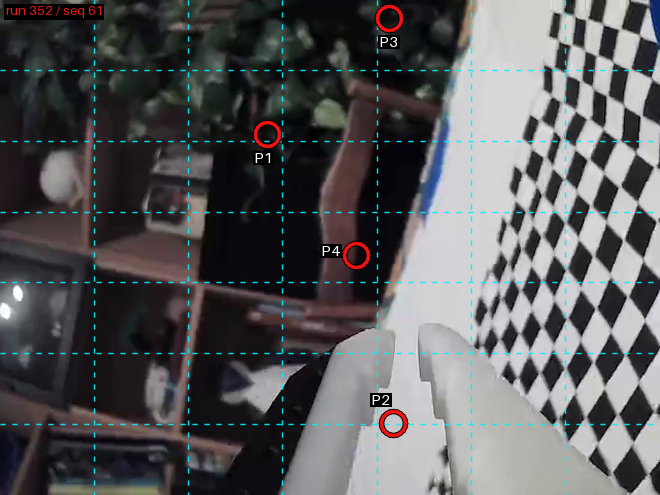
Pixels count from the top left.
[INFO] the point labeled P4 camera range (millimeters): 916
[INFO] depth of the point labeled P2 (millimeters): 600
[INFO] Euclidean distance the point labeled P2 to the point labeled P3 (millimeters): 734
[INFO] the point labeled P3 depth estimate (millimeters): 992
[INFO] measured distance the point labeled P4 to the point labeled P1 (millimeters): 333
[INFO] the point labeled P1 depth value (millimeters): 1077
